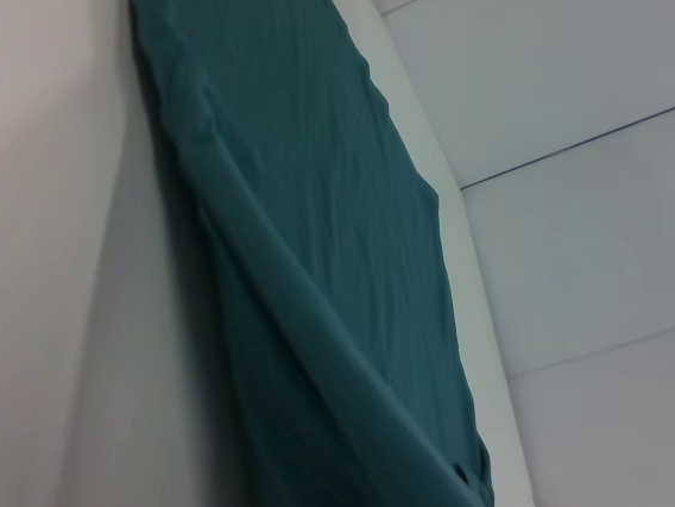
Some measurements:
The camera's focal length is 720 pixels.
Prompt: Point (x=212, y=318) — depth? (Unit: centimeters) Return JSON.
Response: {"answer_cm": 28.8}

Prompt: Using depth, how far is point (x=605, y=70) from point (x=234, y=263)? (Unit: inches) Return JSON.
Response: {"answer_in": 38.3}

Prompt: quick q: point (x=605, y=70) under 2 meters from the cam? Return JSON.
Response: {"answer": true}

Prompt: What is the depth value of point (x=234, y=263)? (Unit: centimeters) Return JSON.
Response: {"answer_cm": 29.7}

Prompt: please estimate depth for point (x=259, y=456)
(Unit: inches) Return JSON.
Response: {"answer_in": 11.0}

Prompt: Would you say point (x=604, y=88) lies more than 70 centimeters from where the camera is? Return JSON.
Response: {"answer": true}

